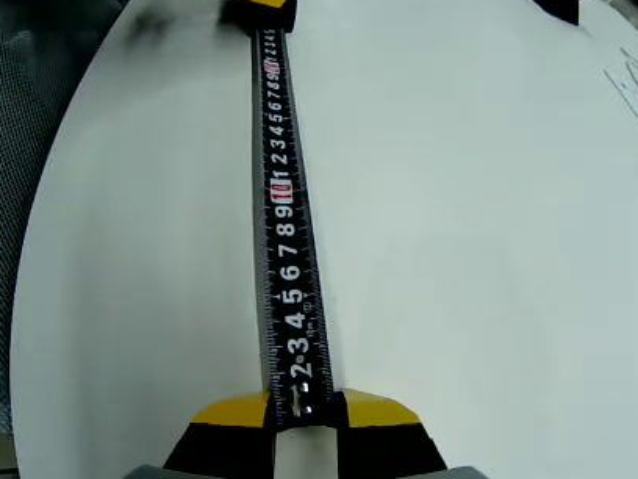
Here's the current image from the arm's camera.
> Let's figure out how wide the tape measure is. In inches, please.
1.0
